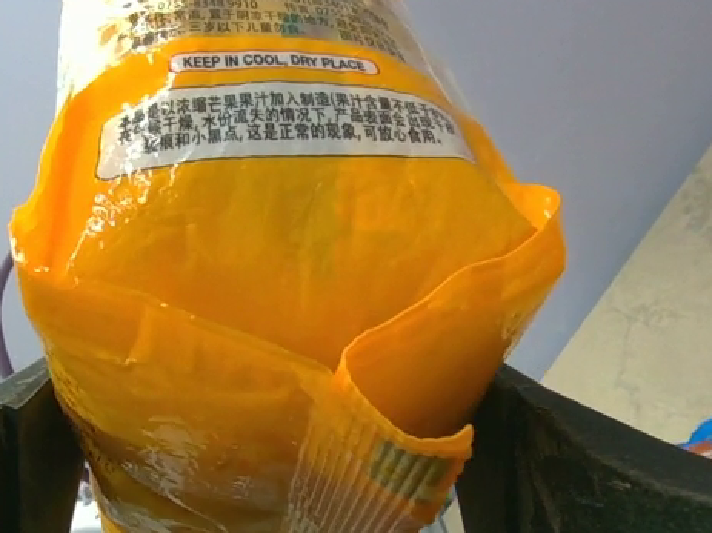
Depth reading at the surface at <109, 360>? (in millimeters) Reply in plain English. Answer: From where the picture was taken, the surface at <109, 360> is about 81 mm away.
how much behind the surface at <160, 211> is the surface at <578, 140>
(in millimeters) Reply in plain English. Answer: The difference in camera distance, the surface at <578, 140> minus the surface at <160, 211>, is 624 mm.
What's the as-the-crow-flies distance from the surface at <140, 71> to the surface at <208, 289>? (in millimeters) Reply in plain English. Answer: The estimated distance from the surface at <208, 289> to the surface at <140, 71> is 34 mm.
